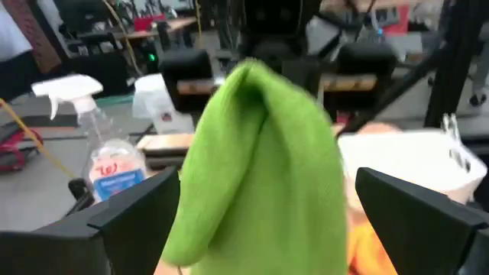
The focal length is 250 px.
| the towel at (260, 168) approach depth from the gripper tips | 2.2 cm. |
